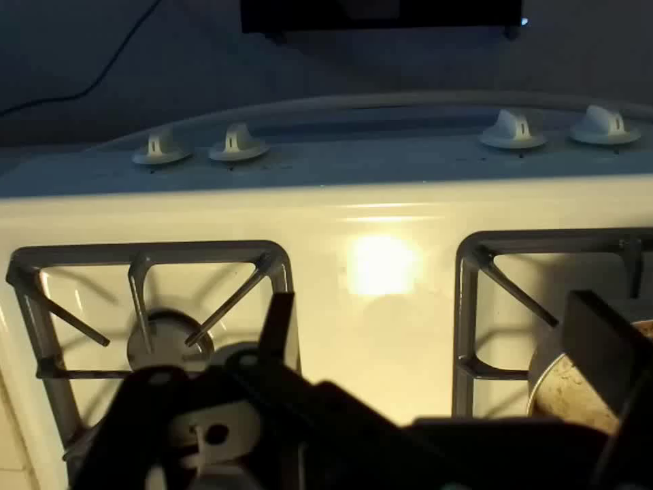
Operator: Is the point at column 113, row 114 more remote from the camera than the point at column 35, row 439?
A: Yes B: No
Robot: A
Operator: distance from the point at column 537, row 309 to the point at column 568, row 252?
A: 27 mm B: 55 mm
Robot: B
Operator: Of the two, the point at column 328, row 50 and the point at column 607, row 288, which one is farther back?
A: the point at column 328, row 50 B: the point at column 607, row 288
Robot: A
Operator: Which one is deeper in the image, the point at column 568, row 252 or the point at column 46, row 78?
A: the point at column 568, row 252 B: the point at column 46, row 78
Robot: B
